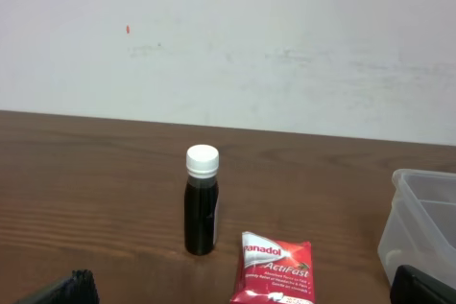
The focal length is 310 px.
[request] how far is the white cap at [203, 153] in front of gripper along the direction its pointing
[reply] approx. 0.189 m
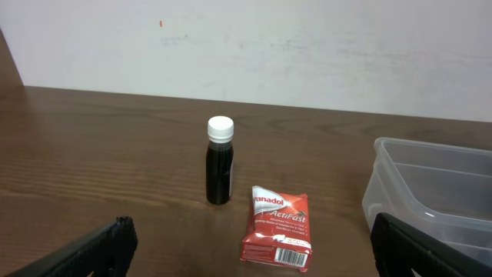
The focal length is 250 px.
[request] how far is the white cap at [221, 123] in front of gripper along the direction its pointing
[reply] approx. 0.189 m
